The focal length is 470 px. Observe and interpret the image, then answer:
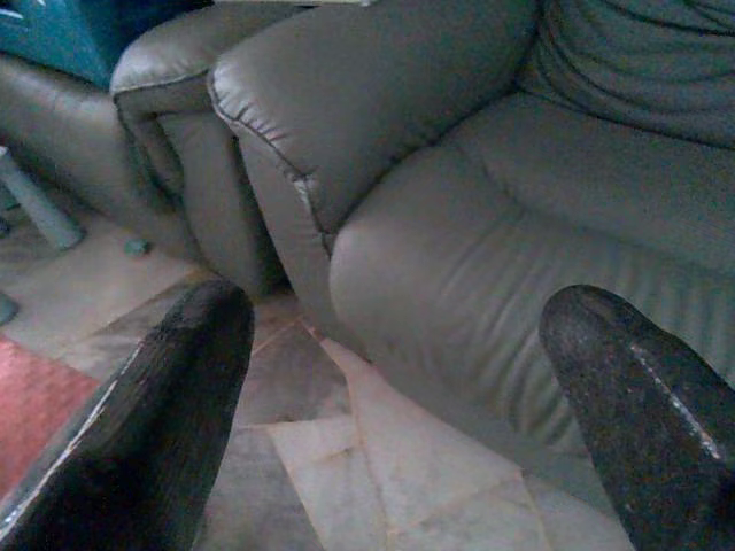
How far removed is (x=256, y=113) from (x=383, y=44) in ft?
0.65

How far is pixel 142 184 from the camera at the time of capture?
0.83 meters

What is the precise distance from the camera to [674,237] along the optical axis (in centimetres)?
53.3

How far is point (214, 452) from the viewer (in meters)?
0.08

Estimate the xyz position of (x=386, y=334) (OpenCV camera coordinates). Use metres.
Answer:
(0.016, 0.070, 0.554)

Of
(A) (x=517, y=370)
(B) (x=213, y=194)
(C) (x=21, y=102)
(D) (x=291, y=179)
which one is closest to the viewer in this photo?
(A) (x=517, y=370)

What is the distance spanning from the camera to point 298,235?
2.113ft

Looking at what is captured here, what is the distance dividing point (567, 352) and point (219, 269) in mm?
983

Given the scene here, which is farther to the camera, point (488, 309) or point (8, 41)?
point (8, 41)

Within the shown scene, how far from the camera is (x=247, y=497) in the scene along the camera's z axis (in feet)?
2.56

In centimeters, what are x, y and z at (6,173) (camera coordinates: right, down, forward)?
(-83.4, -23.2, 105.8)

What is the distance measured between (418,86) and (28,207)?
1039 millimetres

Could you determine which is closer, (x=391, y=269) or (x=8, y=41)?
(x=391, y=269)

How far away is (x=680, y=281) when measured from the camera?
47.1 cm

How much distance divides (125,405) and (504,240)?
0.49m

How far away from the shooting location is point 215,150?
695 millimetres

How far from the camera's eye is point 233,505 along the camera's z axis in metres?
0.78

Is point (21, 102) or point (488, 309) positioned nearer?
point (488, 309)

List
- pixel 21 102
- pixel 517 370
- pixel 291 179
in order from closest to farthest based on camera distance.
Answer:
1. pixel 517 370
2. pixel 291 179
3. pixel 21 102

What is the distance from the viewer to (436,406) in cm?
69.9

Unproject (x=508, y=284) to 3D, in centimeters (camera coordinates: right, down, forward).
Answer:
(13.8, 0.9, 47.6)

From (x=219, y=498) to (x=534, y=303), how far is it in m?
0.63

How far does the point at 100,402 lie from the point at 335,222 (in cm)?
50.8
